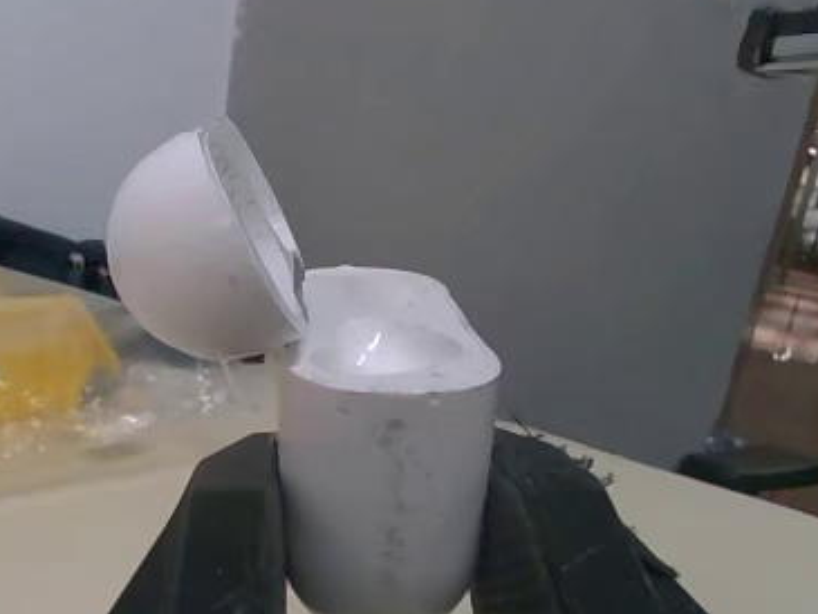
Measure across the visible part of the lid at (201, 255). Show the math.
Real size ≈ 2.1 cm
Edges: (153, 150), (248, 355)
Apparent size = √((248 - 153)² + (355 - 150)²) = 226 px
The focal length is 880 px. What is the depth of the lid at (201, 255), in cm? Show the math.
Distance = focal length · real size / apparent size = 880 · 2.1 / 226 = 8.2 cm
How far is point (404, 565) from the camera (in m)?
0.08
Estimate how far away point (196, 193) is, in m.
0.08
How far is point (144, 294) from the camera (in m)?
0.08
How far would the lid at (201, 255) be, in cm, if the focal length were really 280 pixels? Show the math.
Distance = focal length · real size / apparent size = 280 · 2.1 / 226 = 2.6 cm
